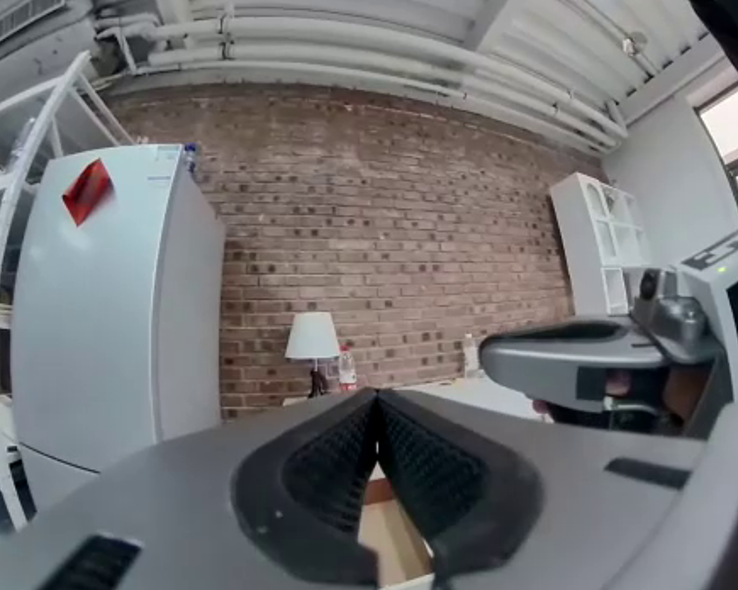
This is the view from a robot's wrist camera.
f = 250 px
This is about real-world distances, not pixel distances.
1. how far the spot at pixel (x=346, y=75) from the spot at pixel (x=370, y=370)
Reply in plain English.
A string stretched from the spot at pixel (x=346, y=75) to the spot at pixel (x=370, y=370) would measure 1.64 meters.
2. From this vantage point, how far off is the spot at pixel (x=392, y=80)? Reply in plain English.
The spot at pixel (x=392, y=80) is at a depth of 1.24 meters.
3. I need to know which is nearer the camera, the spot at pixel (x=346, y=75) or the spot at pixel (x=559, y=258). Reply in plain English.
Weighing the spot at pixel (x=346, y=75) against the spot at pixel (x=559, y=258) for camera distance, the nearer is the spot at pixel (x=346, y=75).
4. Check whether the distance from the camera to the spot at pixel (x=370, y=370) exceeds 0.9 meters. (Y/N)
Y
